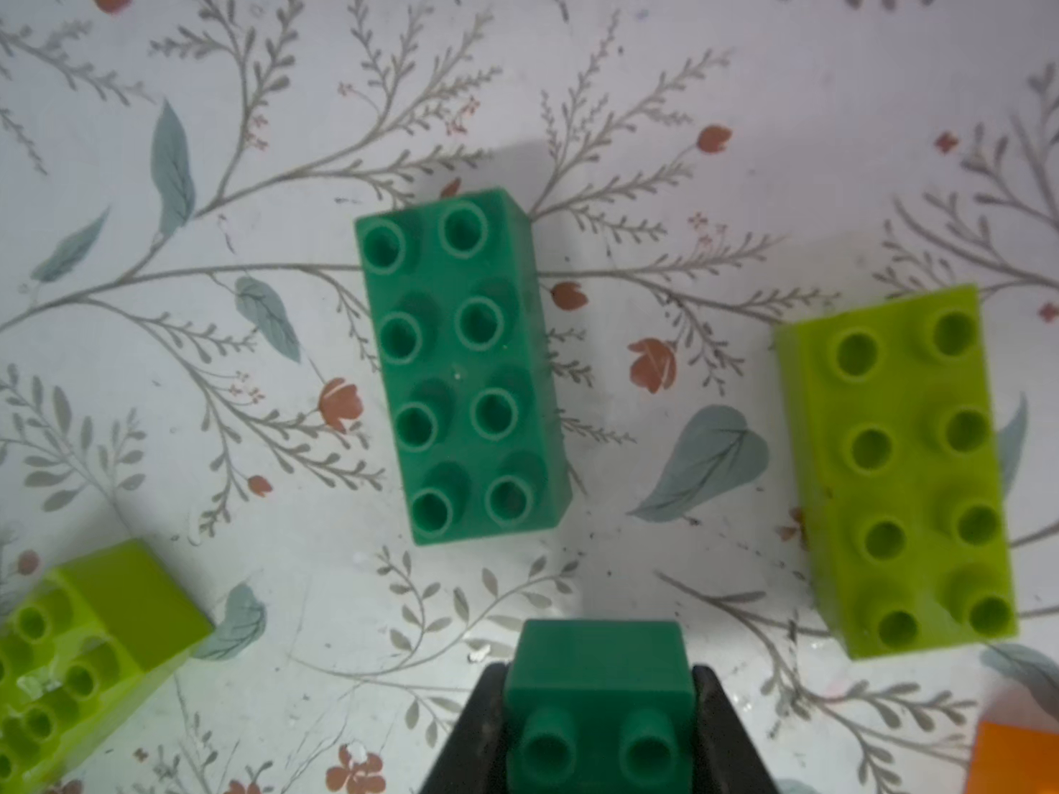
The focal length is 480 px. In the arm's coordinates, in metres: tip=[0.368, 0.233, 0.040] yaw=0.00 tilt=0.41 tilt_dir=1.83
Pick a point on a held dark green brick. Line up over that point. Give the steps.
Held dark green brick: pixel (600, 747)
Where the gripper would land: (603, 697)
Offset right in the picture ≈ 0.001 m
Offset up in the picture ≈ 0.002 m
Picture right, in the arm's axes = (cos(yaw), sin(yaw)) = (cos(0.00), sin(0.00)) = (1.000, 0.000)
Picture up, in the arm's axes = (-sin(yaw), cos(yaw)) = (0.000, 1.000)
Move = offset right × picture right + offset up × picture up = 0.001 × (1.000, 0.000) + 0.002 × (0.000, 1.000) = (0.001, 0.002) m
Goal = tip + move = (0.368, 0.233) + (0.001, 0.002) = (0.369, 0.235) m
Length of the move = √(0.001² + 0.002²) = 0.002 m
Lined up before moving (within 0.02 m)? 0.002 < 0.02, so yes
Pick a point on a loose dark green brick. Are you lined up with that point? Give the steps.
Loose dark green brick: pixel (460, 367)
Where the gripper would land: (603, 697)
Offset right in the picture ≈ -0.030 m
Offset up in the picture ≈ 0.060 m
Picture right, in the arm's axes = (cos(yaw), sin(yaw)) = (cos(0.00), sin(0.00)) = (1.000, 0.000)
Picture up, in the arm's axes = (-sin(yaw), cos(yaw)) = (0.000, 1.000)
Move = offset right × picture right + offset up × picture up = -0.030 × (1.000, 0.000) + 0.060 × (0.000, 1.000) = (-0.030, 0.060) m
Goal = tip + move = (0.368, 0.233) + (-0.030, 0.060) = (0.338, 0.293) m
Length of the move = √((-0.030)² + 0.060²) = 0.067 m
Lined up (within 0.02 m)? 0.067 ≥ 0.02, so no
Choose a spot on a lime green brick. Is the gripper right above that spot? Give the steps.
Lime green brick: pixel (893, 469)
Where the gripper would land: (603, 697)
Offset right in the picture ≈ 0.053 m
Offset up in the picture ≈ 0.043 m
Picture right, in the arm's axes = (cos(yaw), sin(yaw)) = (cos(0.00), sin(0.00)) = (1.000, 0.000)
Picture up, in the arm's axes = (-sin(yaw), cos(yaw)) = (0.000, 1.000)
Move = offset right × picture right + offset up × picture up = 0.053 × (1.000, 0.000) + 0.043 × (0.000, 1.000) = (0.053, 0.043) m
Goal = tip + move = (0.368, 0.233) + (0.053, 0.043) = (0.421, 0.276) m
Length of the move = √(0.053² + 0.043²) = 0.068 m
Lined up (within 0.02 m)? 0.068 ≥ 0.02, so no
